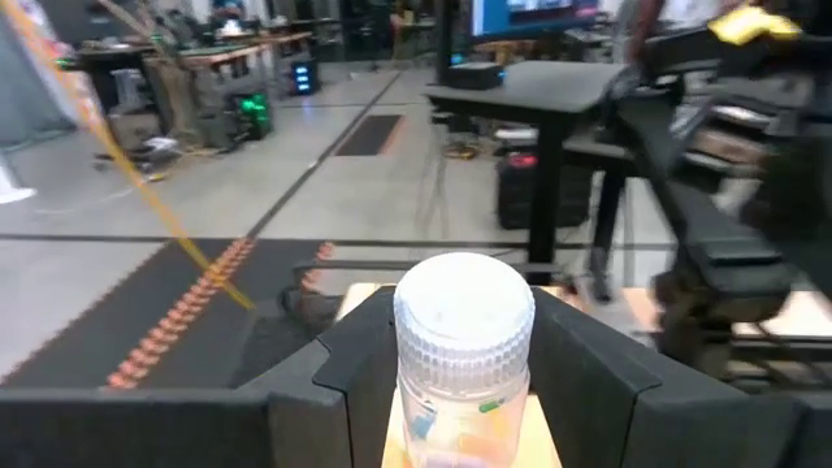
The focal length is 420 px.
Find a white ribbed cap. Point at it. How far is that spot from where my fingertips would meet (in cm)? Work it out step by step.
Where the fingertips would meet: pixel (458, 312), depth ~ 11.0 cm
White ribbed cap: pixel (463, 300), depth ~ 9.3 cm
Ahead = object depth - fingertip depth = 9.3 - 11.0 = -1.7 cm
Right of the fingertips ~ 0.0 cm
Down from the fingertips ~ -0.5 cm
Total distance = sqrt(ahead**2 + right**2 + down**2) = sqrt((-1.7)**2 + 0.0**2 + (-0.5)**2) = 1.8 cm
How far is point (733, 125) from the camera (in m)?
0.212
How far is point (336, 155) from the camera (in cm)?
373.0
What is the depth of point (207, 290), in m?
2.062
